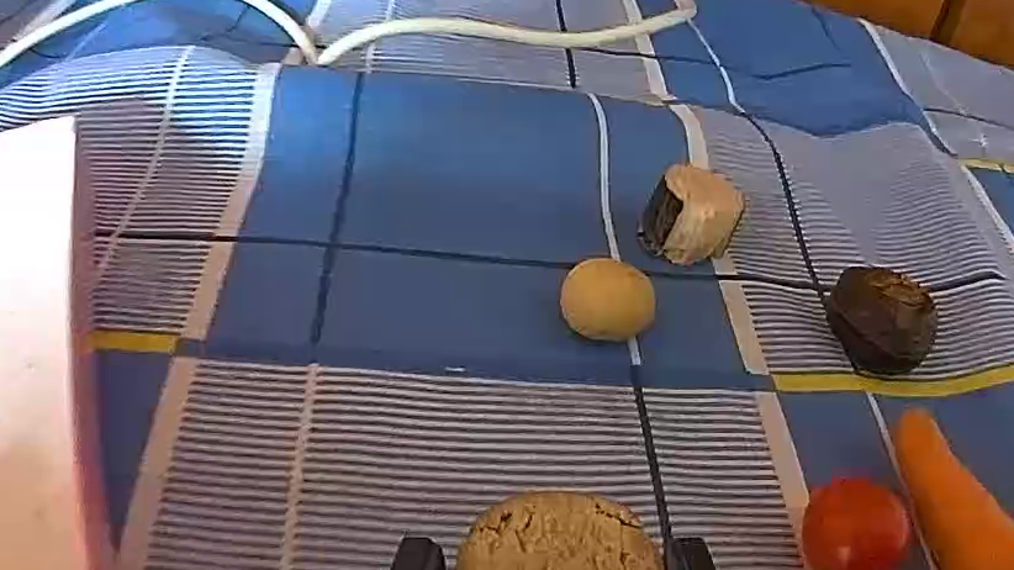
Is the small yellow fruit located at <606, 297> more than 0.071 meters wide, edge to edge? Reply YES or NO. NO.
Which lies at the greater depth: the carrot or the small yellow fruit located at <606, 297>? The small yellow fruit.
